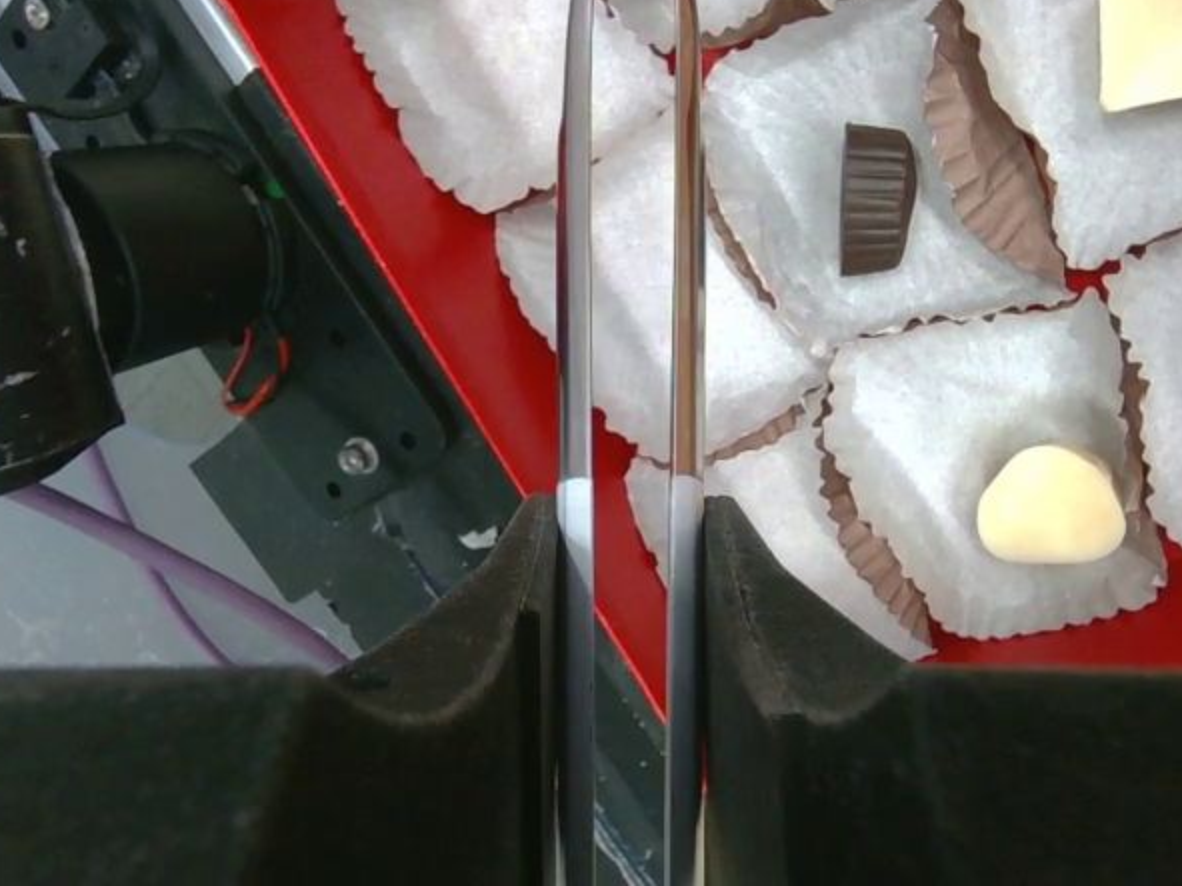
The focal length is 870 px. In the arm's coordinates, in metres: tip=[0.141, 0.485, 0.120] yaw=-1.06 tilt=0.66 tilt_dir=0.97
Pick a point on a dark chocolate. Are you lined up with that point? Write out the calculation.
Dark chocolate: pixel (879, 171)
Going straight down, the gripper lands at: (756, 371)
Offset right in the image ≈ 0.030 m
Offset up in the image ≈ 0.054 m
Image right, in the arm's axes = (cos(yaw), sin(yaw)) = (cos(-1.06), sin(-1.06)) = (0.489, -0.872)
Image up, in the arm's axes = (-sin(yaw), cos(yaw)) = (0.872, 0.489)
Move = offset right × image right + offset up × image up = 0.030 × (0.489, -0.872) + 0.054 × (0.872, 0.489) = (0.062, 0.000) m
Target = tip + move = (0.141, 0.485) + (0.062, 0.000) = (0.203, 0.485) m
Distance to move = √(0.062² + 0.000²) = 0.062 m
Lined up (within 0.02 m)? 0.062 ≥ 0.02, so no
